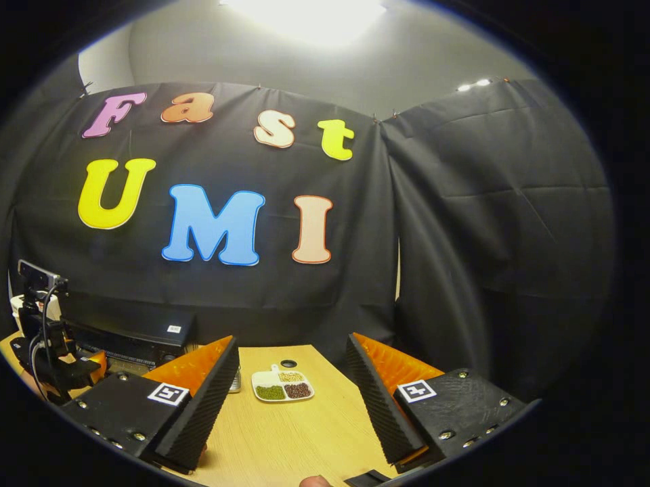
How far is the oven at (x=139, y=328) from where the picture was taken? 308 millimetres
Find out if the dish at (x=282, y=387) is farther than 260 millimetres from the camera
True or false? true
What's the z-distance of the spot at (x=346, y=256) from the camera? 903 millimetres
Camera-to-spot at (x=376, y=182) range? 991 millimetres
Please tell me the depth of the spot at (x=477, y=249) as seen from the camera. 672 millimetres
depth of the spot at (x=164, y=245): 573 millimetres
